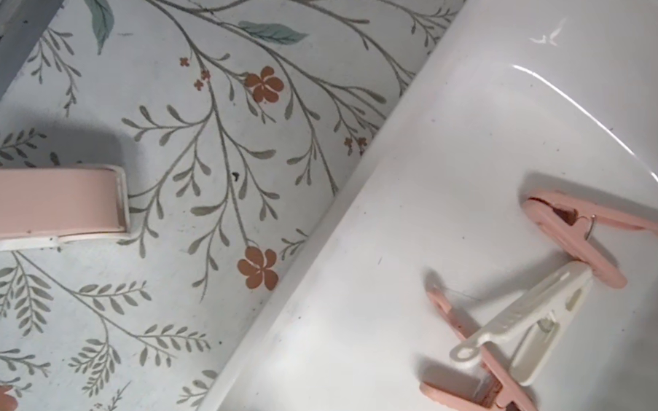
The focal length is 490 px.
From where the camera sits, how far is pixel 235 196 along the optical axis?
220 mm

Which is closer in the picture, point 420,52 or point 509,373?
point 509,373

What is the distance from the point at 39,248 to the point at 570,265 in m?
0.23

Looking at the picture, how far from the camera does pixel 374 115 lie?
0.742 feet

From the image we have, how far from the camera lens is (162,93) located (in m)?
0.22

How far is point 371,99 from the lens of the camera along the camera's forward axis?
0.23 metres

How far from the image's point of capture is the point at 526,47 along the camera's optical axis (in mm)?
213

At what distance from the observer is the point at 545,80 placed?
0.730ft

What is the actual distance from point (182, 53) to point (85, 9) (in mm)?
42

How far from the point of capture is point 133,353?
21.1cm

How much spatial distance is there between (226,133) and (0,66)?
0.316 feet

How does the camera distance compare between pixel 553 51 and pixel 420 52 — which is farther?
pixel 420 52

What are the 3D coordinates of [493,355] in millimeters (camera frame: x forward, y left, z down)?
(209, -75, 63)

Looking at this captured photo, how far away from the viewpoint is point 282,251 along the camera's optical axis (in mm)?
218

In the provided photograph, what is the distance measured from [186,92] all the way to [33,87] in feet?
0.20

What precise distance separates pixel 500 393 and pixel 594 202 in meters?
0.09

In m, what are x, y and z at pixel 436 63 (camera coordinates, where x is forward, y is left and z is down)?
(0.162, -0.036, -0.042)

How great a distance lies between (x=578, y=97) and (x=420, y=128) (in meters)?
0.07

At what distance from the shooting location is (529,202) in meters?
0.21

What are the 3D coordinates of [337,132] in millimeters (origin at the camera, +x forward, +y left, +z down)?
(225, -5, -29)
